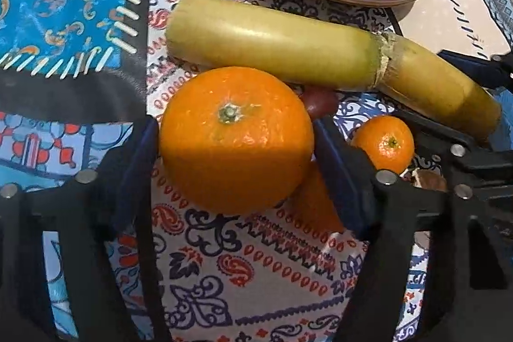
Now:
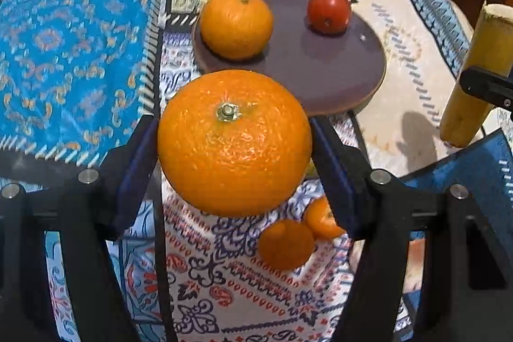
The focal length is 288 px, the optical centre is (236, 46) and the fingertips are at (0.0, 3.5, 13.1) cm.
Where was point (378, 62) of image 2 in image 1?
out of view
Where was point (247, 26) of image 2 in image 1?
out of view
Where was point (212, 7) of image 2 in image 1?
out of view
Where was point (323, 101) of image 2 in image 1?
out of view
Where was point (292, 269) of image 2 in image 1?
[335, 226]
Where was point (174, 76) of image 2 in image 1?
out of view
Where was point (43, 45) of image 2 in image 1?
out of view
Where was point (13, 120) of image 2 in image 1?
out of view
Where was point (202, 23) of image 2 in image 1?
out of view
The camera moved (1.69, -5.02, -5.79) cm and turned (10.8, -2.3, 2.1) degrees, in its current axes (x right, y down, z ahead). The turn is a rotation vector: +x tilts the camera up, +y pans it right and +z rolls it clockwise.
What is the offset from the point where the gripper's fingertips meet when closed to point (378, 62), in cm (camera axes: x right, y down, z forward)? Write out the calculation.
Same point in image 1: out of view, so can't triangulate
Depth ≈ 25.9 cm
Right of the camera ≈ 14.1 cm
Down from the camera ≈ 1.6 cm
Offset = (right, down, depth) - fingertips = (14.1, 1.6, 25.9) - (0.0, 3.5, 13.1) = (14.1, -1.9, 12.8) cm
Is that point where the fingertips would close? no
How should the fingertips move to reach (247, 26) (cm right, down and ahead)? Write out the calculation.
Same point in image 1: out of view, so can't triangulate
Depth ≈ 24.2 cm
Right of the camera = (x - centre x) · depth / focal length = (247 - 236) · 24.2 / 288 = 0.9 cm
Down from the camera = (y - centre y) · depth / focal length = (26 - 46) · 24.2 / 288 = -1.7 cm
Offset = (right, down, depth) - fingertips = (0.9, -1.7, 24.2) - (0.0, 3.5, 13.1) = (0.9, -5.2, 11.1) cm
Is that point where the fingertips would close? no
